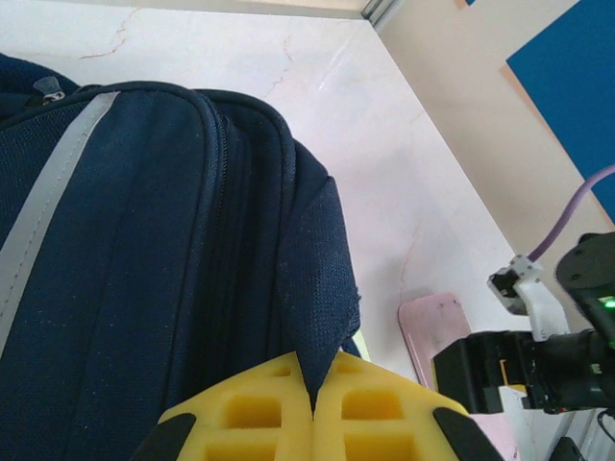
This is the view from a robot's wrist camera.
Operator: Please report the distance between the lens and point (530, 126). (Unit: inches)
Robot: Around 24.1 inches.
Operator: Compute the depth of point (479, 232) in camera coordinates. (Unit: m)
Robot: About 0.600 metres from the camera.
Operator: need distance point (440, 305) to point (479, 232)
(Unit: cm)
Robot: roughly 21.6 centimetres
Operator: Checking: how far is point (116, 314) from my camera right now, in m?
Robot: About 0.115 metres.
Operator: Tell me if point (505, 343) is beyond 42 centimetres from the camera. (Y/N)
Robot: N
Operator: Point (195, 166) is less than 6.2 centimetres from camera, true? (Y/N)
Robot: N
